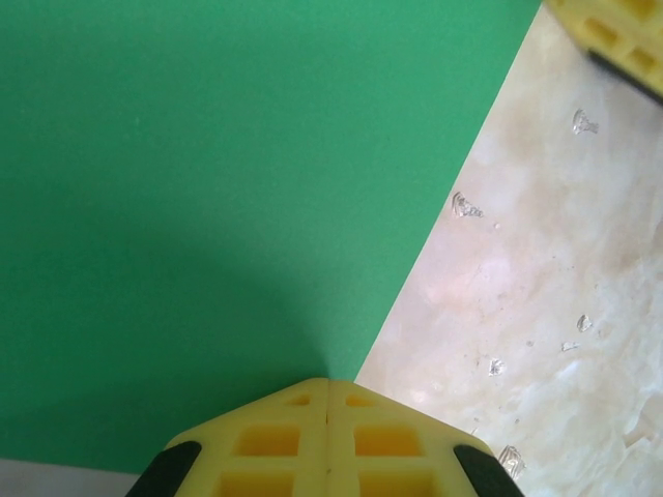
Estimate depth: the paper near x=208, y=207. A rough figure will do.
0.07 m or so.
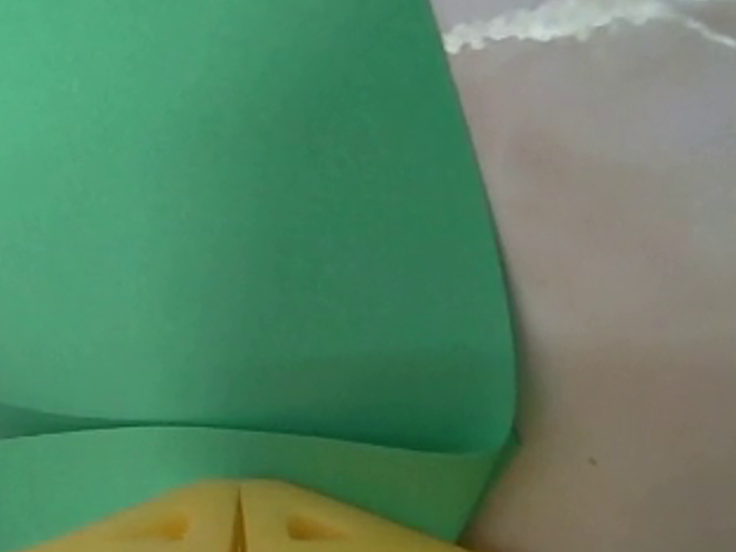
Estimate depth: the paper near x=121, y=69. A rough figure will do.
0.09 m or so.
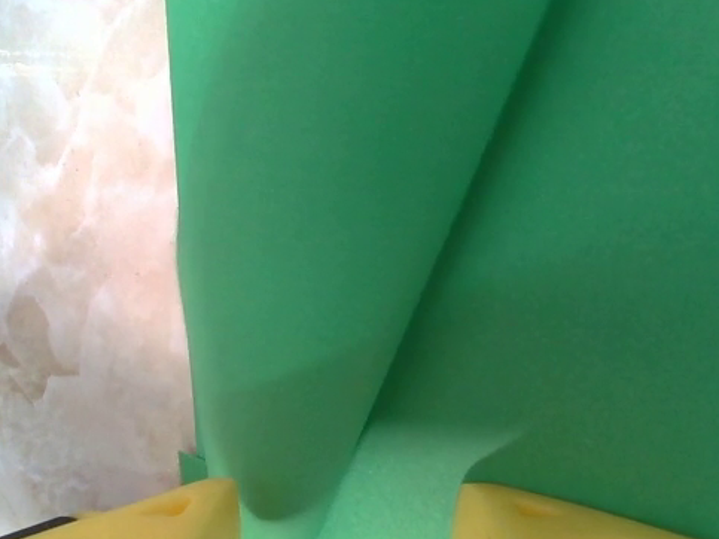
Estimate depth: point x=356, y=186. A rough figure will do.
0.09 m or so.
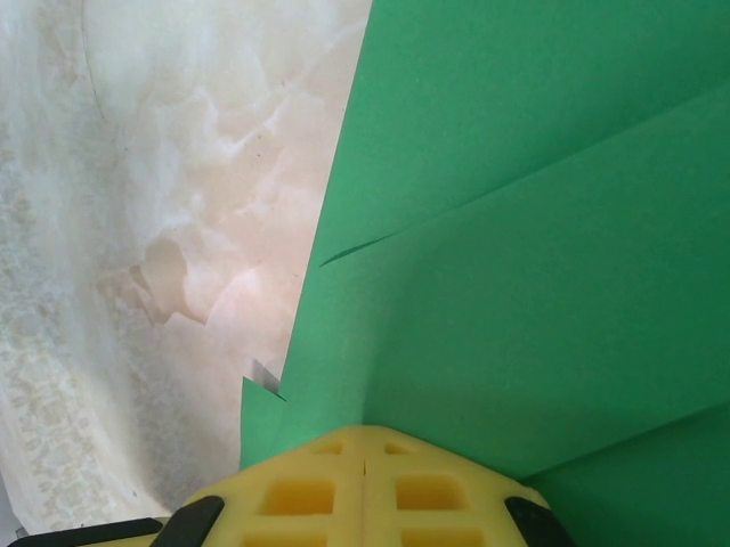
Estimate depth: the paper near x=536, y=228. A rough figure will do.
0.06 m or so.
